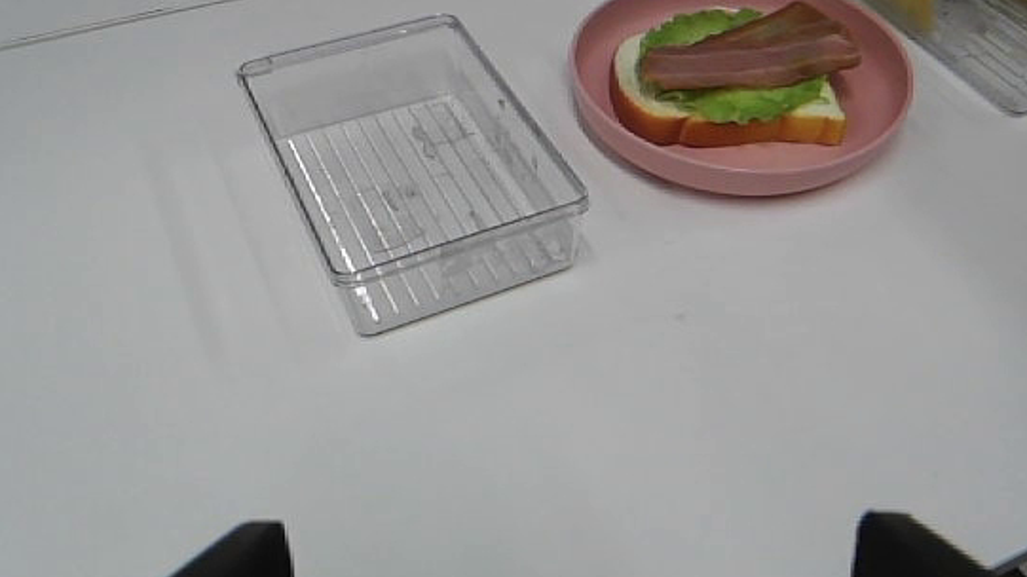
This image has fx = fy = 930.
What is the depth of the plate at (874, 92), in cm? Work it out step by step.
Real span ≈ 20.3 cm
Edge pixels: (574, 83), (912, 83)
Apparent span = 912 - 574 = 338 px
Distance from the camera = focal length × real span / apparent span = 930 × 20.3 / 338 = 55.9 cm
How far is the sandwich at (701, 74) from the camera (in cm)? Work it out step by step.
Real span ≈ 13.6 cm
Edge pixels: (609, 76), (833, 72)
Apparent span = √((833 - 609)² + (76 - 72)²) = 224 px
Distance from the camera = focal length × real span / apparent span = 930 × 13.6 / 224 = 56.5 cm
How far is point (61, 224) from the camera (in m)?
0.517
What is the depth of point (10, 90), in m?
0.593
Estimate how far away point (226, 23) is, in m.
0.648
